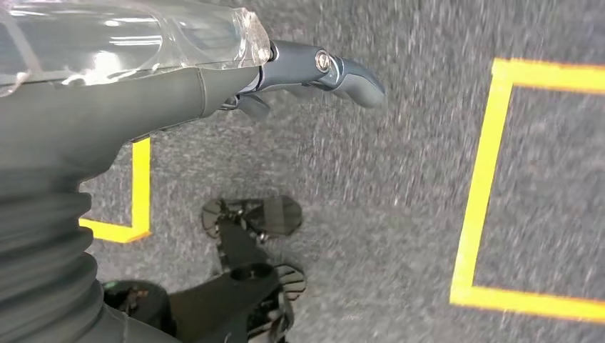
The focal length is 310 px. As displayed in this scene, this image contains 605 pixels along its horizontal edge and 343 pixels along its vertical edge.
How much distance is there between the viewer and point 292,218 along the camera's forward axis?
0.544 m

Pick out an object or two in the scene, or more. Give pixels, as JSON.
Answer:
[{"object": "grey carpet", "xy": [385, 186]}]
